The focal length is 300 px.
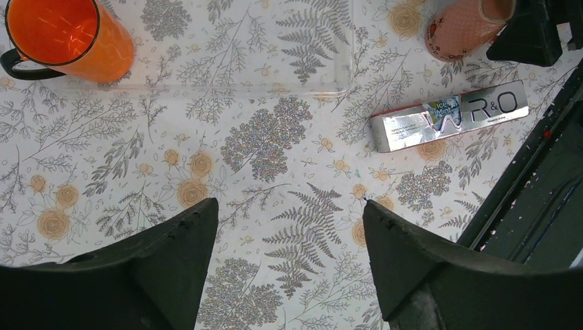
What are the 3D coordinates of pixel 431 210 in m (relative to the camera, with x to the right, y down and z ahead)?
(0.191, 0.059, 0.407)

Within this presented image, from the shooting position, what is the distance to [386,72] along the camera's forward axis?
39.8 cm

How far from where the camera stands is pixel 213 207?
0.14 meters

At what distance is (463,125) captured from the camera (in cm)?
36.3

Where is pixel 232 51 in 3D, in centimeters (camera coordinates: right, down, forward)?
(-8.0, -15.3, 38.6)

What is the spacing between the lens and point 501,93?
14.33 inches

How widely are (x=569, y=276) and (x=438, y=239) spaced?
5.0cm

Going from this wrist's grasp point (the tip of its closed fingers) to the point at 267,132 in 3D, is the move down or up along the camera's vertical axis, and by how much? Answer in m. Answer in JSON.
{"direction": "up", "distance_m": 0.066}

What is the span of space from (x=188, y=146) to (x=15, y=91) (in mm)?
229

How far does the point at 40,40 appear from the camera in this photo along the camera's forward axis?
31.3cm

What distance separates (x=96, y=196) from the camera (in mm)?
383

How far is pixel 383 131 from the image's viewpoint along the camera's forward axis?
360 millimetres

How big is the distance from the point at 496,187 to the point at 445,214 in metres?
0.08

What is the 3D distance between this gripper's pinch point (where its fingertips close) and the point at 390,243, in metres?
0.06

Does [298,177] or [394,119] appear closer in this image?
[394,119]

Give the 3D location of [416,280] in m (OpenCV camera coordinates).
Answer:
(0.035, 0.032, 0.084)

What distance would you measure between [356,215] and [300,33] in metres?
0.26

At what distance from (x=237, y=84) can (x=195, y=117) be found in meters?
0.07

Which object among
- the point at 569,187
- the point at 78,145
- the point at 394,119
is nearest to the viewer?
the point at 394,119

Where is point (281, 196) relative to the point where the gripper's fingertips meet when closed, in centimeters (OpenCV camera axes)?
(-1.3, 1.9, 24.6)

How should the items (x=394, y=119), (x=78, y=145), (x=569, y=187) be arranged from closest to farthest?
(x=394, y=119) → (x=78, y=145) → (x=569, y=187)

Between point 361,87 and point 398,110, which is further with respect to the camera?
point 361,87

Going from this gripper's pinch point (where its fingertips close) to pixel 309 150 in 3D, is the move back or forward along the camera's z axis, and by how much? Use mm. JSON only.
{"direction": "forward", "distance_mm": 246}

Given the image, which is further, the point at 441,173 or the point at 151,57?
the point at 441,173

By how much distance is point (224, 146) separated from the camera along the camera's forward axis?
390mm

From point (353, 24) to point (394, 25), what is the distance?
0.189 ft

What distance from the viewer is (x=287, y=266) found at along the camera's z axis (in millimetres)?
398
